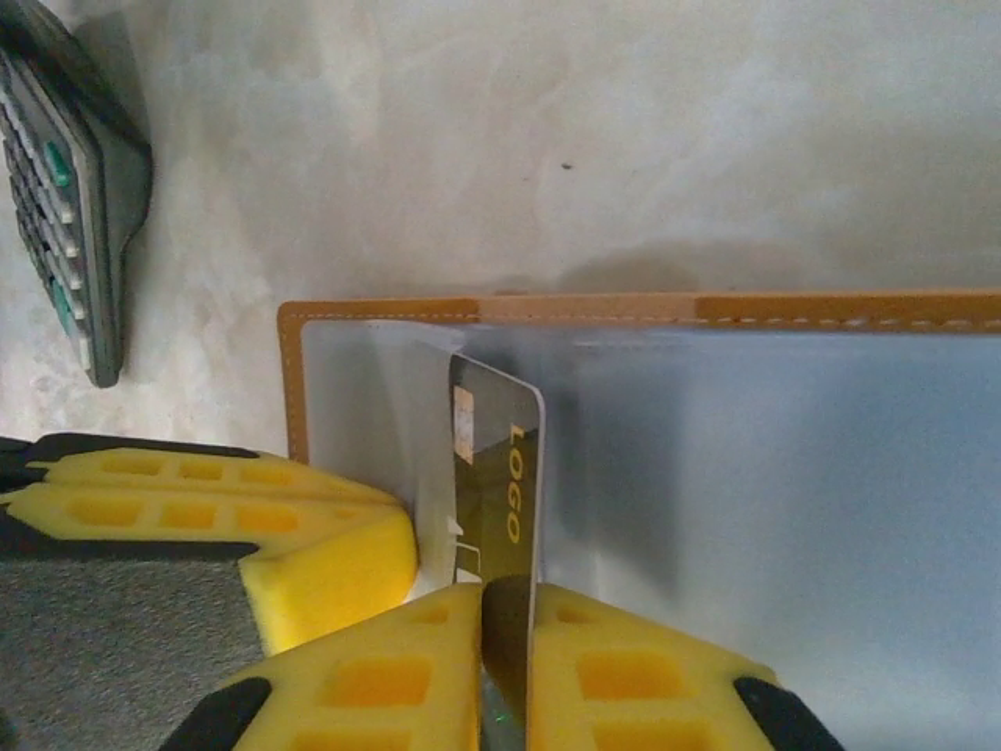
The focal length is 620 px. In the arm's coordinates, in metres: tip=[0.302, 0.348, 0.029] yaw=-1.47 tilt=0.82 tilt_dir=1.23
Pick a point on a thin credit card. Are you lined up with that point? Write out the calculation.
Thin credit card: pixel (498, 413)
Spot straight below the gripper: (563, 583)
Offset right in the image ≈ -0.006 m
Offset up in the image ≈ 0.030 m
Image right, in the arm's axes = (cos(yaw), sin(yaw)) = (cos(-1.47), sin(-1.47)) = (0.101, -0.995)
Image up, in the arm's axes = (-sin(yaw), cos(yaw)) = (0.995, 0.101)
Move = offset right × image right + offset up × image up = -0.006 × (0.101, -0.995) + 0.030 × (0.995, 0.101) = (0.029, 0.009) m
Target = tip + move = (0.302, 0.348) + (0.029, 0.009) = (0.331, 0.357) m
Distance to move = √(0.029² + 0.009²) = 0.030 m
Lined up (within 0.02 m)? 0.030 ≥ 0.02, so no
